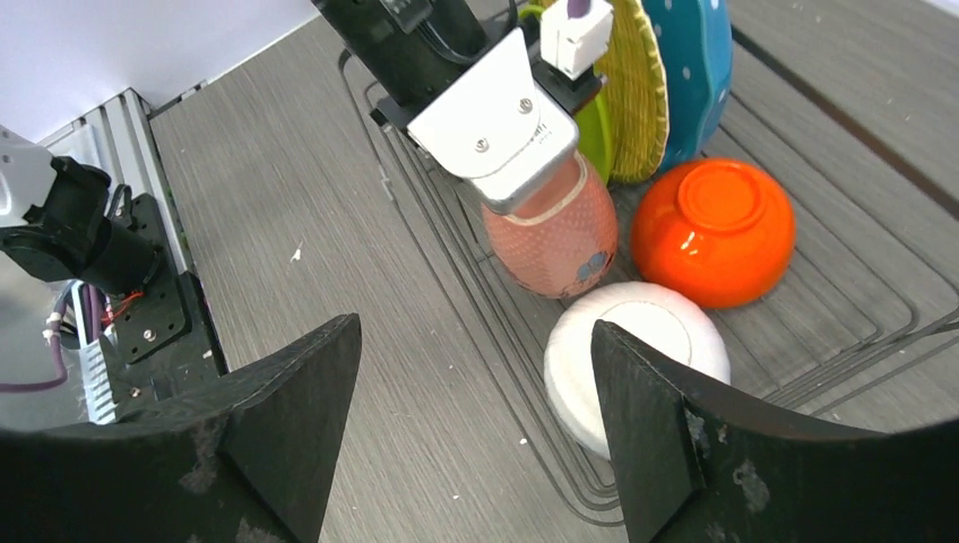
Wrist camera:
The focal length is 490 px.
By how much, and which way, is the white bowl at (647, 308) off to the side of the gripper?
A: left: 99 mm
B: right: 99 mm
B
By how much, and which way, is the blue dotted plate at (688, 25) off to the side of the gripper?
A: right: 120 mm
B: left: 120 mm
A
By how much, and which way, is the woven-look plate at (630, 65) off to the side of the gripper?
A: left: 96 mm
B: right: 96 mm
B
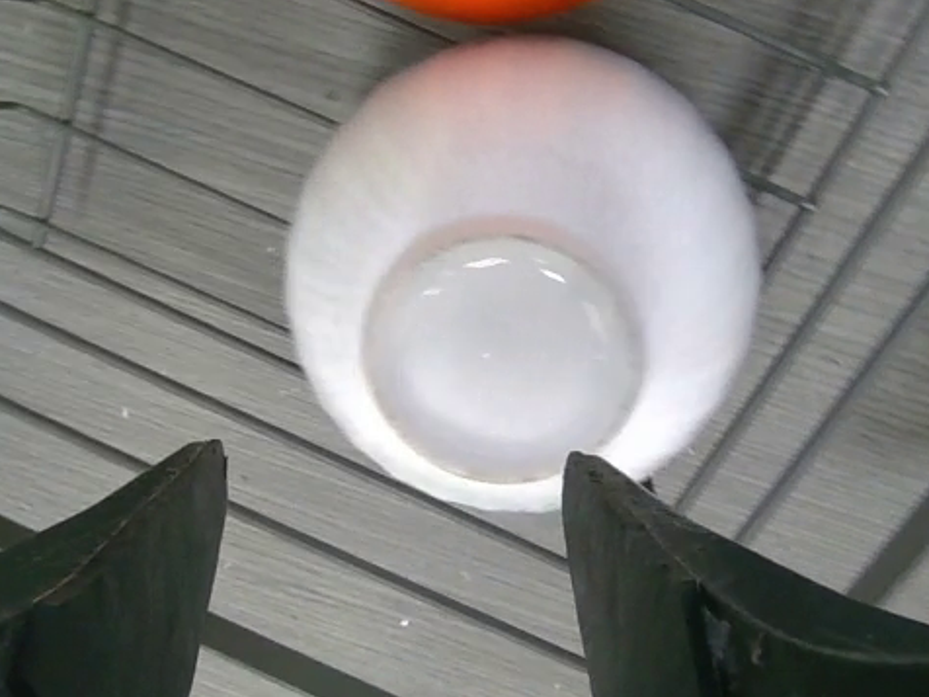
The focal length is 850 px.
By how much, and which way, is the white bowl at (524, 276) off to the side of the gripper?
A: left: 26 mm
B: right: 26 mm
B
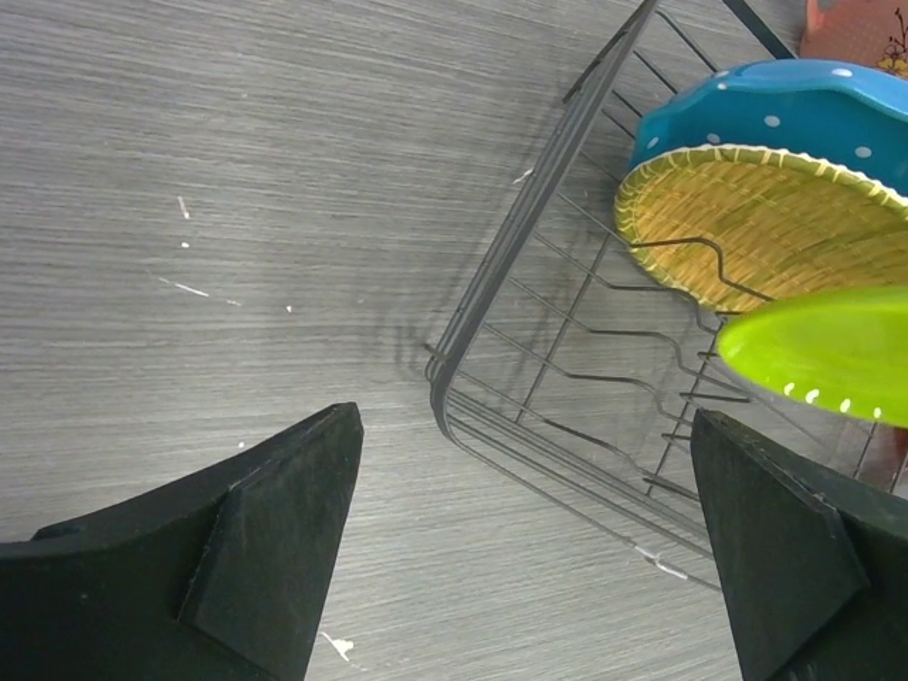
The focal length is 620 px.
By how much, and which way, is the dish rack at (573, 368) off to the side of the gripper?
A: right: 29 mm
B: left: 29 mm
A
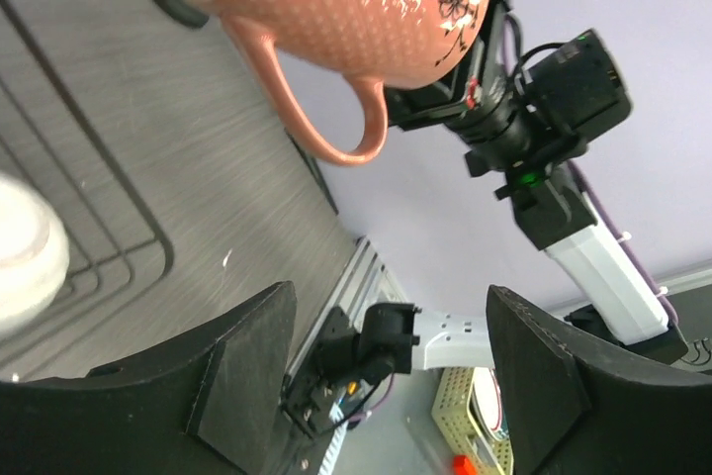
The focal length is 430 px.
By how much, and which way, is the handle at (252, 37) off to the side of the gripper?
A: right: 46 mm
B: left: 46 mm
B
